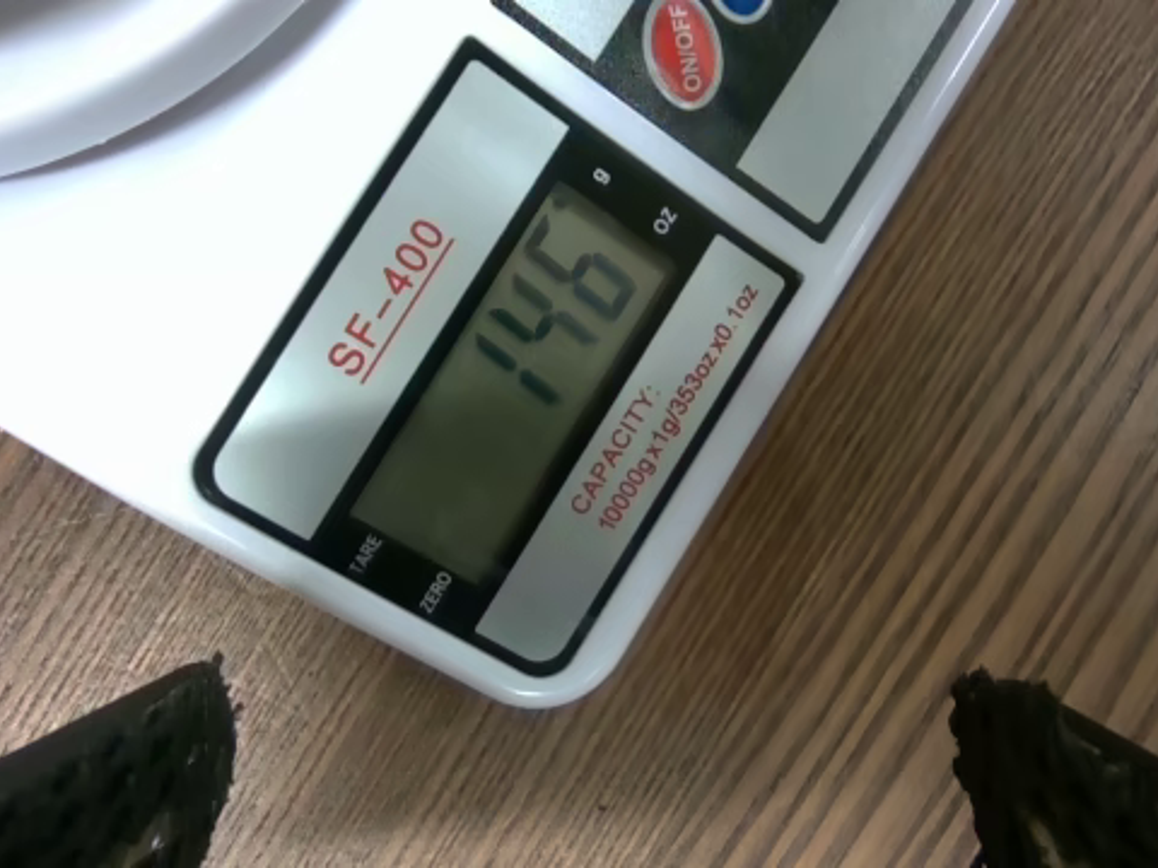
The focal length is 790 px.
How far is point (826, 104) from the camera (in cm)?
11.0
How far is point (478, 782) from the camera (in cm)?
12.4
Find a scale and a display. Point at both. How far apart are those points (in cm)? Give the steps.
Scale: pixel (401, 314), depth ≈ 10.1 cm
Display: pixel (449, 493), depth ≈ 10.4 cm
Difference across the image ≈ 2.4 cm
Depth difference = 10.4 - 10.1 = 0.3 cm
Distance = sqrt(difference across the image^2 + depth difference^2) = sqrt(2.4^2 + 0.3^2) = 2.4 cm
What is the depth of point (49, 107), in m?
0.083
